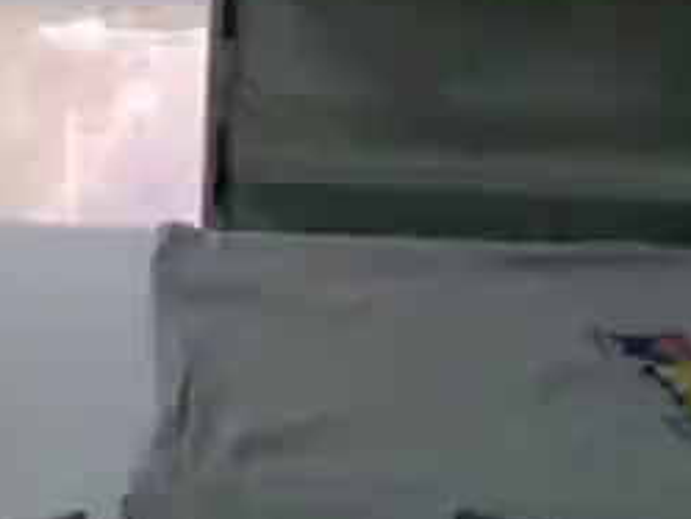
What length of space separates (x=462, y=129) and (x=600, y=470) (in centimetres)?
107.4

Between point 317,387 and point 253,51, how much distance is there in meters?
1.17

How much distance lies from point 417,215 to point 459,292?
40.66 inches

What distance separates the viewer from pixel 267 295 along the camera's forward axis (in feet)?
1.89

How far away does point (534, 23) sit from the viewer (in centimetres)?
159.8

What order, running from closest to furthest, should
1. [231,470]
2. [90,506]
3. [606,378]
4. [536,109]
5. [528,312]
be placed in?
[90,506] → [231,470] → [606,378] → [528,312] → [536,109]

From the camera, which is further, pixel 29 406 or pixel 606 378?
pixel 606 378

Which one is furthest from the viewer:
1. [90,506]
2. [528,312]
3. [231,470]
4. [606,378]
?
[528,312]

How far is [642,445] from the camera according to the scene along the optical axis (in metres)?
0.45

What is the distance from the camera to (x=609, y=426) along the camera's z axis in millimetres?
460

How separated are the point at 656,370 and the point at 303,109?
3.396ft

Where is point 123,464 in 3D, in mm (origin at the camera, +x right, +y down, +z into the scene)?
(-94, 87, 375)

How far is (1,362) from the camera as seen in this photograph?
45.0cm

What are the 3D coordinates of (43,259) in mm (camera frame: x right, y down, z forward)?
(-203, 0, 595)

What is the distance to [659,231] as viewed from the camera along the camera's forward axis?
171.6cm

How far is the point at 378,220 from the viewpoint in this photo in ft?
5.40

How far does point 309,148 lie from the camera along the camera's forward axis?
4.171ft

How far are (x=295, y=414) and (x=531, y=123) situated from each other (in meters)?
1.18

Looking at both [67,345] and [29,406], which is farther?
[67,345]

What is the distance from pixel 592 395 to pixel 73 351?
0.27 m

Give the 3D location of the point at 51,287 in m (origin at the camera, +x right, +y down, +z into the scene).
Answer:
(-0.182, 0.017, 0.550)

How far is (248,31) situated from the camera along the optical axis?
153.6 centimetres

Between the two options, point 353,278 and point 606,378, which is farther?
point 353,278
